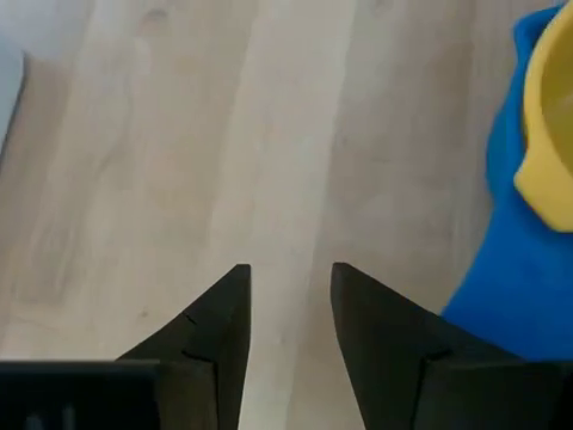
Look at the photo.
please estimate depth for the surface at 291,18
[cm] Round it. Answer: 17 cm.
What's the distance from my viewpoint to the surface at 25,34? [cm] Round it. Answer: 21 cm.
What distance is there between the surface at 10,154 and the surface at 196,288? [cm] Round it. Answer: 13 cm.
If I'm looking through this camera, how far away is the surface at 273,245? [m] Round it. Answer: 0.15 m.
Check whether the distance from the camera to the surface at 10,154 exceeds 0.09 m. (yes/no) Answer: Yes.
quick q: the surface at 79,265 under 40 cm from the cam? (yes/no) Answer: Yes.
